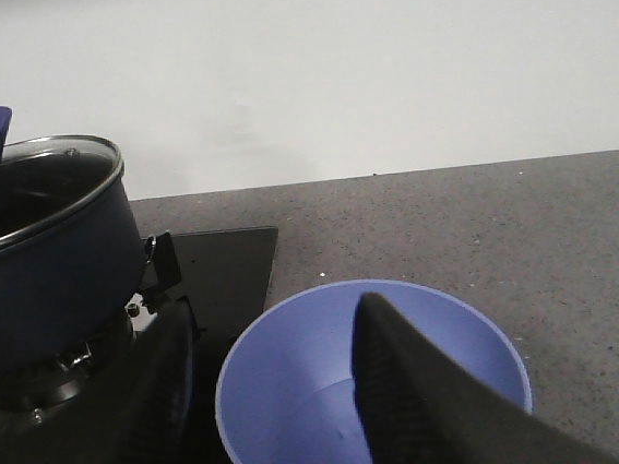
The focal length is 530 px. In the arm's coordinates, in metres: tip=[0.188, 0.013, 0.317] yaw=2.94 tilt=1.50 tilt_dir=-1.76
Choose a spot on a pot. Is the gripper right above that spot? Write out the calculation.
Pot: pixel (19, 268)
Going straight down, the gripper lands: below the picture
Gap right in the picture ≈ -0.153 m
Gap up in the picture ≈ 0.161 m
Picture right, in the arm's axes = (cos(yaw), sin(yaw)) = (cos(2.94), sin(2.94)) = (-0.980, 0.200)
Picture up, in the arm's axes = (-sin(yaw), cos(yaw)) = (-0.200, -0.980)
Move = gap right × picture right + gap up × picture up = -0.153 × (-0.980, 0.200) + 0.161 × (-0.200, -0.980) = (0.118, -0.188) m
Target = tip + move = (0.188, 0.013) + (0.118, -0.188) = (0.306, -0.175) m
Length of the move = √(0.118² + (-0.188)²) = 0.222 m
Lined up (within 0.02 m)? 0.222 ≥ 0.02, so no
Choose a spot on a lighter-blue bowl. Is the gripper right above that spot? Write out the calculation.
Lighter-blue bowl: pixel (292, 377)
Going straight down, the gripper lands: below the picture
Gap right in the picture ≈ -0.020 m
Gap up in the picture ≈ 0.158 m
Picture right, in the arm's axes = (cos(yaw), sin(yaw)) = (cos(2.94), sin(2.94)) = (-0.980, 0.200)
Picture up, in the arm's axes = (-sin(yaw), cos(yaw)) = (-0.200, -0.980)
Move = gap right × picture right + gap up × picture up = -0.020 × (-0.980, 0.200) + 0.158 × (-0.200, -0.980) = (-0.012, -0.159) m
Target = tip + move = (0.188, 0.013) + (-0.012, -0.159) = (0.176, -0.146) m
Length of the move = √((-0.012)² + (-0.159)²) = 0.159 m
Lined up (within 0.02 m)? 0.159 ≥ 0.02, so no
